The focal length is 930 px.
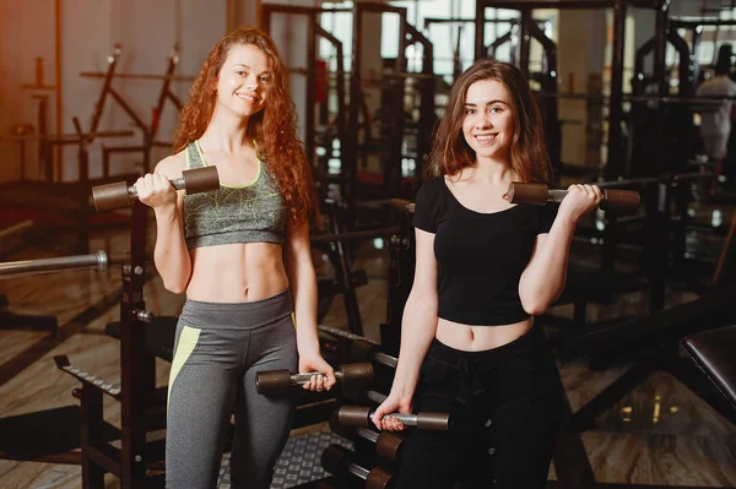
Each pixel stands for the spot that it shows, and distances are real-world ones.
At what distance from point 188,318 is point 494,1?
3.20 meters

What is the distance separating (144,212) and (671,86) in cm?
1014

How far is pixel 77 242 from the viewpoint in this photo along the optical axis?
20.5ft

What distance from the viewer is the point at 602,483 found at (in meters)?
3.05

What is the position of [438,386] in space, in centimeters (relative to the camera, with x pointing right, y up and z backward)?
(15, -30, -194)

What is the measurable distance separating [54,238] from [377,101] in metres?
5.83

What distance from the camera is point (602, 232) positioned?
5.29m

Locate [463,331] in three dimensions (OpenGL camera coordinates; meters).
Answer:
(0.20, -0.18, -1.92)

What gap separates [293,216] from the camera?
198 cm

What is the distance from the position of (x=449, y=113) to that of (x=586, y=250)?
4975mm

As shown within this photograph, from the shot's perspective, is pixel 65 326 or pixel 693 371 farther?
pixel 65 326

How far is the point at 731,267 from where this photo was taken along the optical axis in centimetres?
439

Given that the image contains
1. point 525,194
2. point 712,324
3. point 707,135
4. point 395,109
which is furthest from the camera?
point 395,109

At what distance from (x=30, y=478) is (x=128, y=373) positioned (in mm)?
1028

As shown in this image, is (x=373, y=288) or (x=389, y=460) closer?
(x=389, y=460)

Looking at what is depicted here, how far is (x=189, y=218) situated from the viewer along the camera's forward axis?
6.15 ft

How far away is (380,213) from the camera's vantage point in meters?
7.10

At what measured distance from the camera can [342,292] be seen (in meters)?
3.93

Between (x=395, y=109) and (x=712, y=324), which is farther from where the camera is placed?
(x=395, y=109)

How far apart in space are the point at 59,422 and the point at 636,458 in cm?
195

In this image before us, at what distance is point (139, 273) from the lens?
6.93 ft

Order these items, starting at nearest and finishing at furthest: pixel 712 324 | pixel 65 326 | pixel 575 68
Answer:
pixel 712 324 → pixel 65 326 → pixel 575 68

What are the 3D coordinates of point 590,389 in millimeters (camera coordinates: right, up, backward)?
(957, -622, -3984)
